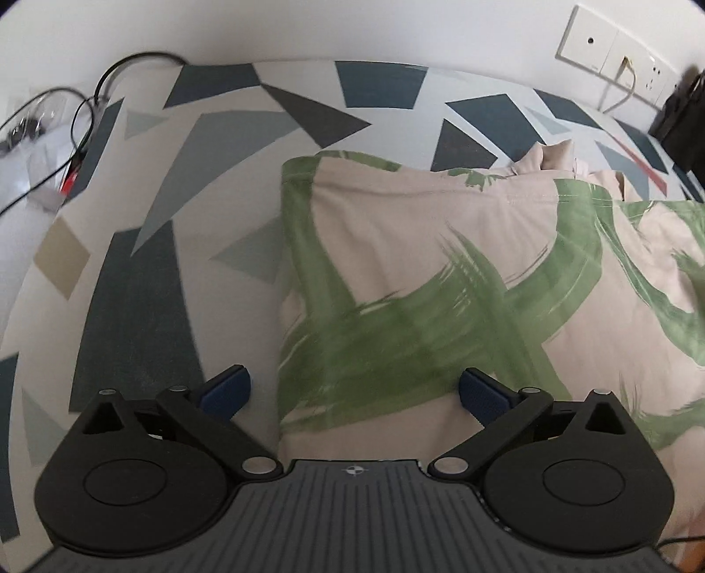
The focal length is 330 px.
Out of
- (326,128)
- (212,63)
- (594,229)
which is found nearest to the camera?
(594,229)

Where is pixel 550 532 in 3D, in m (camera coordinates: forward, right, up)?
(0.036, 0.033, -0.040)

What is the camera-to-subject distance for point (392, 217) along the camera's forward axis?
184mm

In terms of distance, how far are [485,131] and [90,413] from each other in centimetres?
33.9

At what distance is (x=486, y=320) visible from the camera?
170 mm

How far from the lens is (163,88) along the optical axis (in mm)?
273

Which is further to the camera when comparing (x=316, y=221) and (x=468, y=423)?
(x=316, y=221)

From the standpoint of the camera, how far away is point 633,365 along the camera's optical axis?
163 mm

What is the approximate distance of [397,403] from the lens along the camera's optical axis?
15.0 cm

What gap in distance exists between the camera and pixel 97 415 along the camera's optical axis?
0.069 meters

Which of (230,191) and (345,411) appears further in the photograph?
(230,191)

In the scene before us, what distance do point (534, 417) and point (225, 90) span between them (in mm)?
362

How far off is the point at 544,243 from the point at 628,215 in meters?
0.123

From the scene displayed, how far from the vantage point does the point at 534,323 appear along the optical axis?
0.168 m

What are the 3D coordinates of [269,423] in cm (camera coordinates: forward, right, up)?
(14.5, -4.0, -6.2)

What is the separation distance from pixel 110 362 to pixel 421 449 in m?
0.181

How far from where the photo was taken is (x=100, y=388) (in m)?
0.148

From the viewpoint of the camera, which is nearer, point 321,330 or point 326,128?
point 321,330

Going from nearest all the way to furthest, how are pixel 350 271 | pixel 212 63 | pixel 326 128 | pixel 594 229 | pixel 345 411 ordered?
pixel 345 411
pixel 350 271
pixel 594 229
pixel 326 128
pixel 212 63

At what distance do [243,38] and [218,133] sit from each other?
161 mm

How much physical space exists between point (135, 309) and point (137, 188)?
0.113m

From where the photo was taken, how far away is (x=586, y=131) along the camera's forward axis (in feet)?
1.016

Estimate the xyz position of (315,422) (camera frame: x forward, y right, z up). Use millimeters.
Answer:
(142, -17, -59)
